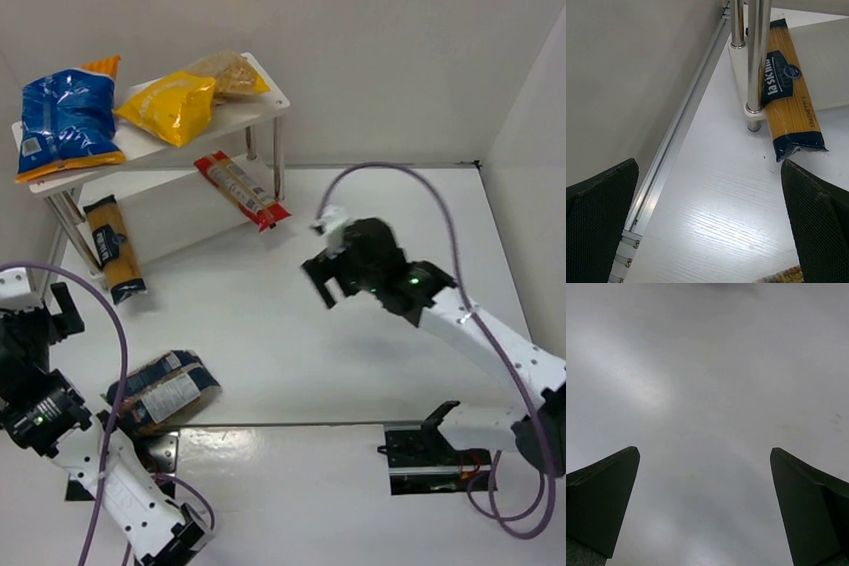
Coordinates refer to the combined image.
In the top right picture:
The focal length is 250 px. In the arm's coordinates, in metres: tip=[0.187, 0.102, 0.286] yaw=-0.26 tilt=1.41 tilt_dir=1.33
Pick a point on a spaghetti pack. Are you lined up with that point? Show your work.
Spaghetti pack: at (792, 101)
Where the gripper would land if lowered vertically: (730, 233)
Offset right in the image ≈ 0.106 m
Offset up in the image ≈ 0.180 m
Image right, in the arm's axes = (cos(yaw), sin(yaw)) = (cos(-0.26), sin(-0.26)) = (0.966, -0.257)
Image up, in the arm's axes = (-sin(yaw), cos(yaw)) = (0.257, 0.966)
Move = offset right × image right + offset up × image up = 0.106 × (0.966, -0.257) + 0.180 × (0.257, 0.966) = (0.149, 0.147) m
Target = tip + move = (0.187, 0.102) + (0.149, 0.147) = (0.336, 0.249) m
Length of the move = √(0.149² + 0.147²) = 0.209 m
Lined up (within 0.02 m)? 0.209 ≥ 0.02, so no
